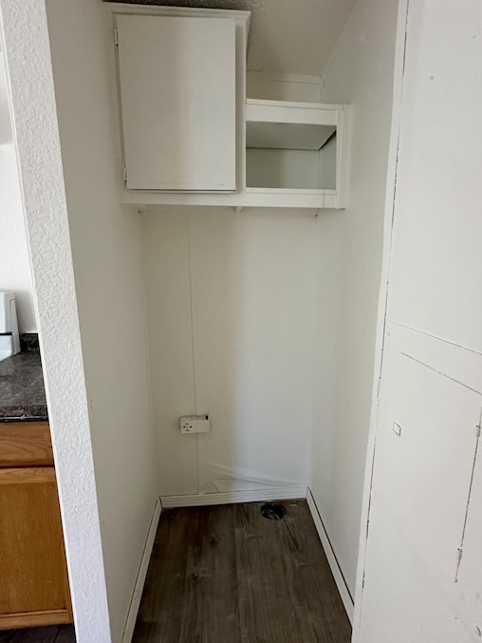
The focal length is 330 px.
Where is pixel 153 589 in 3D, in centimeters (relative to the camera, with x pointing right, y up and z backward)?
(-38, -116, -146)

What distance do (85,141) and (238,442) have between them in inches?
62.8

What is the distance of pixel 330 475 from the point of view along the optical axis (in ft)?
5.19

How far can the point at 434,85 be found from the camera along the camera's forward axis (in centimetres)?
66

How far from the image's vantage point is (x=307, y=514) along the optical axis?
1846mm

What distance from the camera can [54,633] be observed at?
1.31m

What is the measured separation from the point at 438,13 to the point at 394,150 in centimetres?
26

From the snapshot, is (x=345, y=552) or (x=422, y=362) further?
(x=345, y=552)

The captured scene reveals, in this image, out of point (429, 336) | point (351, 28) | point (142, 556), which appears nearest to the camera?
point (429, 336)

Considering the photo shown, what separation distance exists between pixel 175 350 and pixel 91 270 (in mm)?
849

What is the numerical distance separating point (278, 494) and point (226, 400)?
26.7 inches

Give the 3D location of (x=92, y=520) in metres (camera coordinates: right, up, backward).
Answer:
(-0.43, -0.59, -0.99)

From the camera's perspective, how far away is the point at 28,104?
0.77 meters

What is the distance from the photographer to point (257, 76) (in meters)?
1.60

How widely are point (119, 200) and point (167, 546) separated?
1.64m

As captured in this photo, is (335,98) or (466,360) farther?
(335,98)

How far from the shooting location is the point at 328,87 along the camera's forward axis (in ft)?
4.96

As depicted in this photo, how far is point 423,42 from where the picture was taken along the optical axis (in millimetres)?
692

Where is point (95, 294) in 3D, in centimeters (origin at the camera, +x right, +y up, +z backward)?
(-44, 8, -101)

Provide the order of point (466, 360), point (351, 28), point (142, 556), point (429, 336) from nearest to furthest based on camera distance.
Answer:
point (466, 360), point (429, 336), point (351, 28), point (142, 556)

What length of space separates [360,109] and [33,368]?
1617 mm

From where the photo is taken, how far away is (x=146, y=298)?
1699mm

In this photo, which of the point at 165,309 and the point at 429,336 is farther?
the point at 165,309
